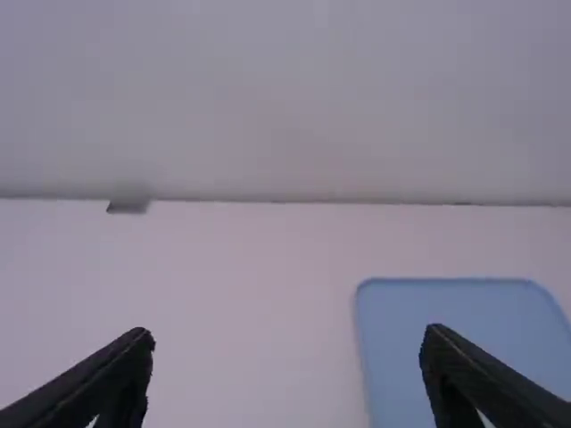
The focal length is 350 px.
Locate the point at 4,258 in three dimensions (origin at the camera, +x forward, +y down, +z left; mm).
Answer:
(494, 57, 403)

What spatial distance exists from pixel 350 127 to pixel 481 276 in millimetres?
290

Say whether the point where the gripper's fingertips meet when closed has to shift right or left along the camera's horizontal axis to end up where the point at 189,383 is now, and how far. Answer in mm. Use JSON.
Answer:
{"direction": "left", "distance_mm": 109}

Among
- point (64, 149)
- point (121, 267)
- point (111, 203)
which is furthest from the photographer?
point (111, 203)

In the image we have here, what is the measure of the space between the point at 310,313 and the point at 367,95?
0.308 metres

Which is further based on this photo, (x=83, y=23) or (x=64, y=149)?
(x=64, y=149)

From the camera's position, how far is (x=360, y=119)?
1.680 feet

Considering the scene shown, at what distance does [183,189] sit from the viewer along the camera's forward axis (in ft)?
1.977

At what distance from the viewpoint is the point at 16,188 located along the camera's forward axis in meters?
0.592

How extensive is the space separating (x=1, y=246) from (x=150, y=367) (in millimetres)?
562

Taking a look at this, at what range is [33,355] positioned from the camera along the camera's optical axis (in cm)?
40.3

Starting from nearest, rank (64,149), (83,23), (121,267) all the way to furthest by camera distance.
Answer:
1. (83,23)
2. (121,267)
3. (64,149)

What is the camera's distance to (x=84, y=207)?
0.572m

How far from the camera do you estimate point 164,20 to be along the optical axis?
0.415 metres

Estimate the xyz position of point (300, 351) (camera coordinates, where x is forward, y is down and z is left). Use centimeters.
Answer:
(41.9, 16.0, -1.6)

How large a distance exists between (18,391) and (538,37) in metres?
0.740

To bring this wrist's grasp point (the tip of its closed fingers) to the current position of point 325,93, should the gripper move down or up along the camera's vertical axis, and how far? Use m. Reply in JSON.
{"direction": "up", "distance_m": 0.208}

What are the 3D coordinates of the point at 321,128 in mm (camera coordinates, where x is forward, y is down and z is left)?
(523, -134, -52)

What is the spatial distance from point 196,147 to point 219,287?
22.0 centimetres

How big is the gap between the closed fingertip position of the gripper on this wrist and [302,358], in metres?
0.345

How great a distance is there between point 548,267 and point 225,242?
1.601 ft

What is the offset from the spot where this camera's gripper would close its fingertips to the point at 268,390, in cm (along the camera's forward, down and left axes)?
(29.2, 15.7, 2.1)

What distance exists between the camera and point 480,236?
0.559 metres

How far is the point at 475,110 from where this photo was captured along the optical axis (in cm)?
50.6

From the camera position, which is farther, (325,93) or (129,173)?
(129,173)

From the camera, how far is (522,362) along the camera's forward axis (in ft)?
1.371

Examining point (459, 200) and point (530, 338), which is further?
point (459, 200)
